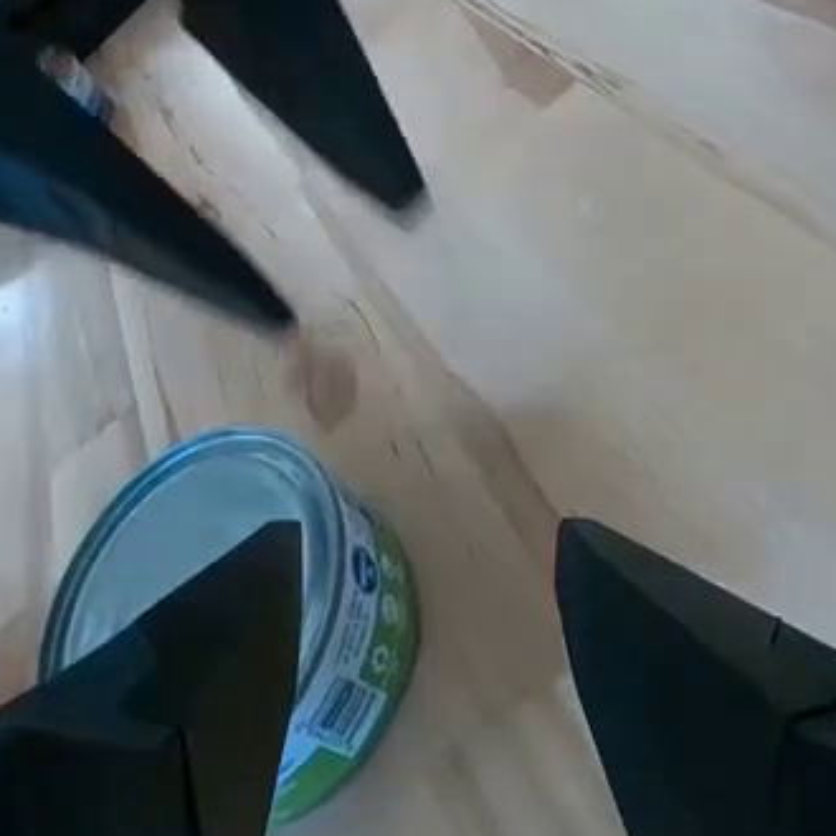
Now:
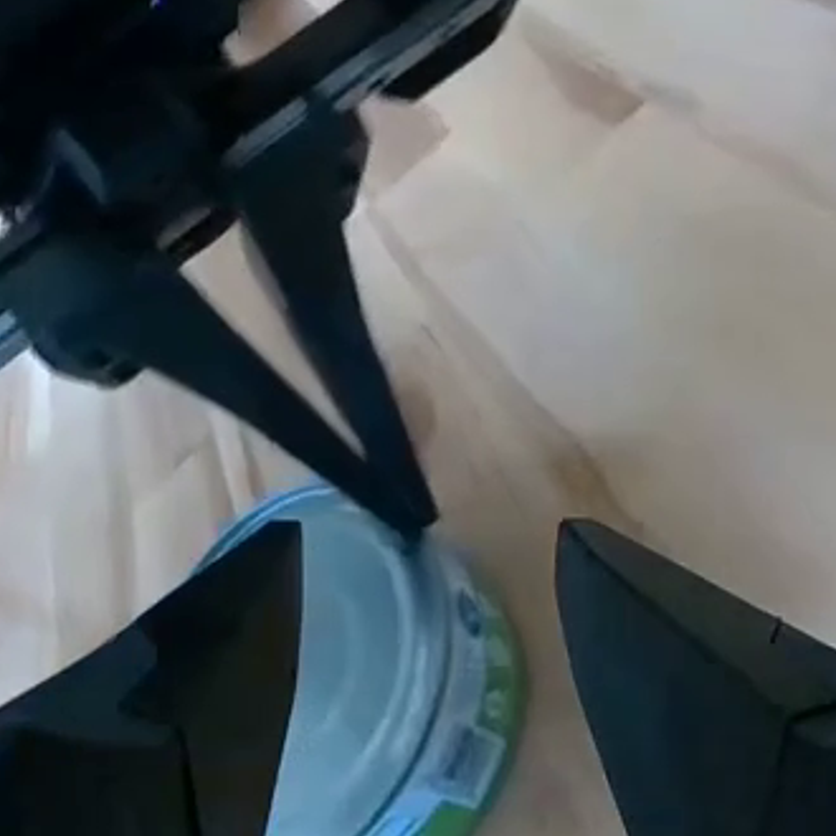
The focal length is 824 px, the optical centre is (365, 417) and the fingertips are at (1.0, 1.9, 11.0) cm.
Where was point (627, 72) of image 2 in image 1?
[561, 51]
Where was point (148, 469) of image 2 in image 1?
[69, 434]
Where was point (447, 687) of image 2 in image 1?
[330, 639]
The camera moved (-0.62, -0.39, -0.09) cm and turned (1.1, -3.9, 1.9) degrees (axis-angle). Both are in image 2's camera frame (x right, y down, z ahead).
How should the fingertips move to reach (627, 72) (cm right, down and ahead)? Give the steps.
Same point in image 1: (561, 51)
Lens distortion: small
Without the rotation = (561, 51) rotated by (-1.1, 3.9, -1.9) degrees = (607, 56)
Shift in x = 607 − 627 = -20 px
Pixels from centre = 607 − 365 = 242 px
Depth = (focal length × move right − pixels from centre × move ahead) / shift = (824 × (-0.62) − 242 × (-0.09)) / (-20) = (-510.88 − (-21.78)) / (-20) = -489.1 / (-20) = 24.5 cm
Right of the camera = (x − centre x) × depth / focal length = (627 − 365) × 24.5 / 824 = 7.8 cm
Down from the camera = (y − centre y) × depth / focal length = (72 − 417) × 24.5 / 824 = -10.3 cm
Offset = (right, down, depth) − fingertips = (7.8, -10.3, 24.5) − (1.0, 1.9, 11.0) = (6.8, -12.2, 13.5) cm
Between the fingers? no
